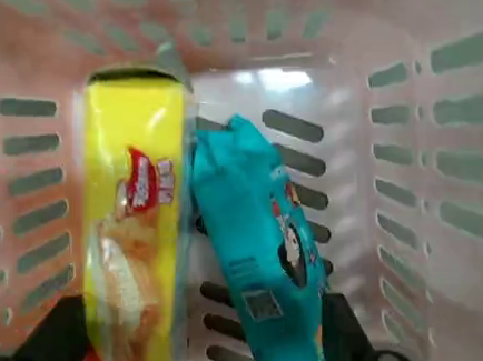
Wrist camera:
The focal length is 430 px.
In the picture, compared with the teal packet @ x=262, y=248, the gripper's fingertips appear lower.
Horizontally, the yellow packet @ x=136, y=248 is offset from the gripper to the left.
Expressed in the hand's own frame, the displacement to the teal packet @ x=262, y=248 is 22 mm right, 9 mm up and 31 mm forward.
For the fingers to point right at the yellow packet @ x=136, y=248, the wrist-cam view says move up.
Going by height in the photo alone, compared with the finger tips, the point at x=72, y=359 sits lower.
